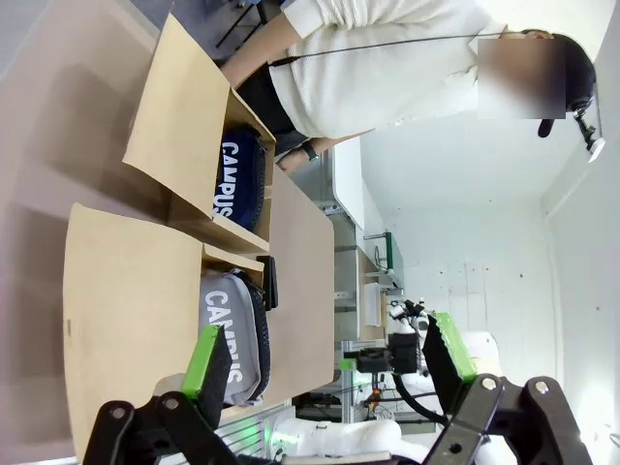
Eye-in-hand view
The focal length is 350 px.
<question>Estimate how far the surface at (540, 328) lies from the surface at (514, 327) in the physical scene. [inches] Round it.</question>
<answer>11 in</answer>
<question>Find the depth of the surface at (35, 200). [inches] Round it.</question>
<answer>12 in</answer>
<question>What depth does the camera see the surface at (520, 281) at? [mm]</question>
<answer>3119 mm</answer>
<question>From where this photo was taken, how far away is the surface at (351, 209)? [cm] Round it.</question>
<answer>176 cm</answer>
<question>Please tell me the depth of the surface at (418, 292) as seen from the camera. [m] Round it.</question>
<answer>3.47 m</answer>
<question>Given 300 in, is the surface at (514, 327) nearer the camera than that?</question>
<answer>yes</answer>
